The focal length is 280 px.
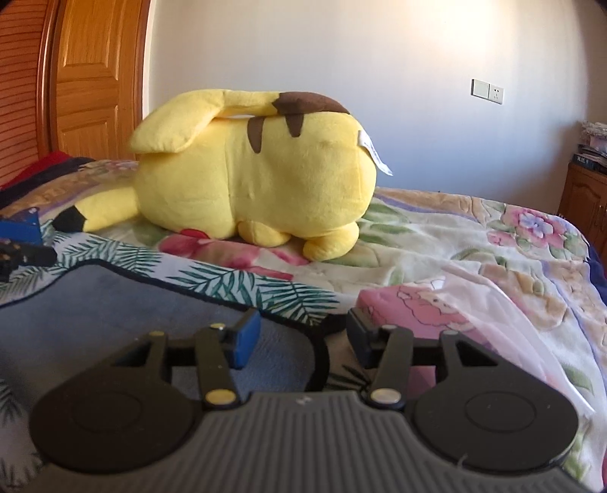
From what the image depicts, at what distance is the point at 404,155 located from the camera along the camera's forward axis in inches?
48.72

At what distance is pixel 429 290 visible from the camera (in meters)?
0.19

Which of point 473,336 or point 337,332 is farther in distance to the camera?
point 337,332

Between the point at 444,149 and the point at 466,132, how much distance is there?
0.15 m

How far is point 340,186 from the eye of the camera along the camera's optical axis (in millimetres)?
335

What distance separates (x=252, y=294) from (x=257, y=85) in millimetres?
1337

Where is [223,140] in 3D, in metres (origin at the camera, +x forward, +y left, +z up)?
(0.365, 0.116, 0.154)

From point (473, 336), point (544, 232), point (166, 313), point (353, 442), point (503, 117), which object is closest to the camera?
point (353, 442)

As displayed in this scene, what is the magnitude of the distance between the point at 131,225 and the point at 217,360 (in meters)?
0.40

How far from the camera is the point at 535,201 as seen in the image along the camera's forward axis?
1.10 metres

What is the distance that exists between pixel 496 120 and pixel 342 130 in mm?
1195

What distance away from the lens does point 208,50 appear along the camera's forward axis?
47.16 inches

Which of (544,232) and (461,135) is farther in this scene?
(461,135)

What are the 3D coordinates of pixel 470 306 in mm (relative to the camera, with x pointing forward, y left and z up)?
(155, -106, -36)

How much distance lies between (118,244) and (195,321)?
0.20 meters

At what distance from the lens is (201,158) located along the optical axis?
356 mm

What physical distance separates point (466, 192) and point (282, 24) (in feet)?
4.11

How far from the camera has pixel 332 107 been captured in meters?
0.36

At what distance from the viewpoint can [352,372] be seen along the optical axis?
0.19 metres

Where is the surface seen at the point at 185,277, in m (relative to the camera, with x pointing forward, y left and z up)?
(0.274, 0.125, -0.029)

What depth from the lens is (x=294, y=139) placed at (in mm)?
339

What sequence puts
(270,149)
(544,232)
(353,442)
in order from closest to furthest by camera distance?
(353,442)
(270,149)
(544,232)

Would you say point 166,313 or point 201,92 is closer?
point 166,313
